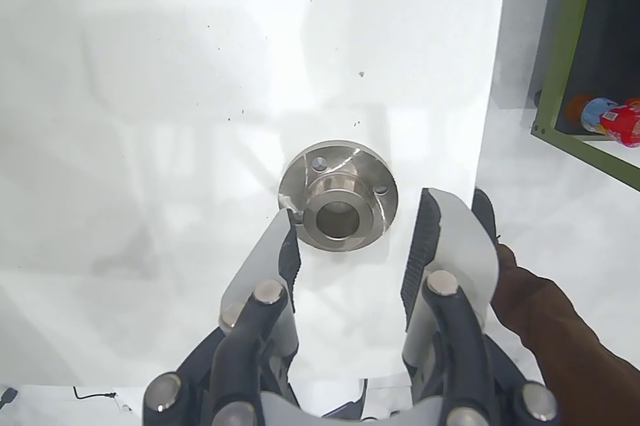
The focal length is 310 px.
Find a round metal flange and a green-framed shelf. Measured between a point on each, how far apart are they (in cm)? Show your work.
Round metal flange: at (338, 196), depth ≈ 13.1 cm
Green-framed shelf: at (557, 49), depth ≈ 55.9 cm
Offset across the image ≈ 49.9 cm
Depth offset = 55.9 - 13.1 = 42.8 cm
Distance = √(offset across the image² + depth offset²) = √(49.9² + 42.8²) = 65.7 cm
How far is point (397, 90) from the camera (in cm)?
13.3
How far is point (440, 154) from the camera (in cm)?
14.7
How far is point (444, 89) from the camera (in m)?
0.133
